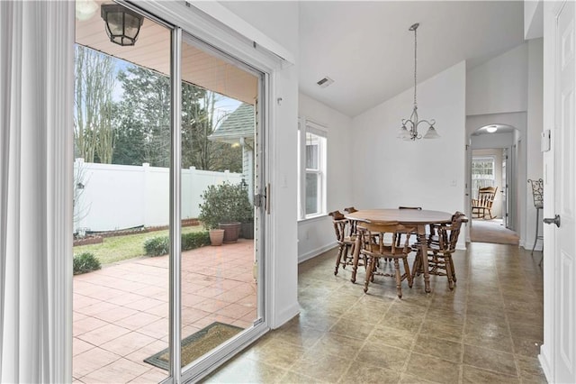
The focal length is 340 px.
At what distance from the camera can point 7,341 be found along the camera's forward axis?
107 cm

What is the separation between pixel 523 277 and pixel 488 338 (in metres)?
2.20

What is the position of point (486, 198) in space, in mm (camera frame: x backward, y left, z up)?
(-11672, -6900, -235)

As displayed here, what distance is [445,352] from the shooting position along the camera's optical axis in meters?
2.32

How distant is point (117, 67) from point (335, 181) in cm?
483

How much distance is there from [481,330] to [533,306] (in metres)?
0.98

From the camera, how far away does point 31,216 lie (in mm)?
1141

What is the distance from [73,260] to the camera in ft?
4.63

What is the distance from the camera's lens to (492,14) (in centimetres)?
462

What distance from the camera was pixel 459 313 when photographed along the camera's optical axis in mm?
3031

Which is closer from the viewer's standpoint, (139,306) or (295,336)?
(139,306)

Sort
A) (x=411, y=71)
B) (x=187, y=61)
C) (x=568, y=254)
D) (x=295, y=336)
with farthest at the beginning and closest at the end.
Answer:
(x=411, y=71), (x=295, y=336), (x=187, y=61), (x=568, y=254)

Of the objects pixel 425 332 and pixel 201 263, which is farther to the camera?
pixel 425 332

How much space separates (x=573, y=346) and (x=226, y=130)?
2.21m

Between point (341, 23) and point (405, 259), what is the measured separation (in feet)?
8.68

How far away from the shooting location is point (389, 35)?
14.0 ft

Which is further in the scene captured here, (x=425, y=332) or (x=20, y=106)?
(x=425, y=332)

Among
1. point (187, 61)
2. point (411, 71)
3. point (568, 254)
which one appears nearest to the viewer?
point (568, 254)

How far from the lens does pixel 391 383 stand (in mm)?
1949

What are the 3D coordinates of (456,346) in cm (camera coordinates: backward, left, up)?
(-240, -121, -110)

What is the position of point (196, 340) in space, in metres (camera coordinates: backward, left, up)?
(-2.11, 0.57, -0.93)

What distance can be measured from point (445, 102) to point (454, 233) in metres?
3.26

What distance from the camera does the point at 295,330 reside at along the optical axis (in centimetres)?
266
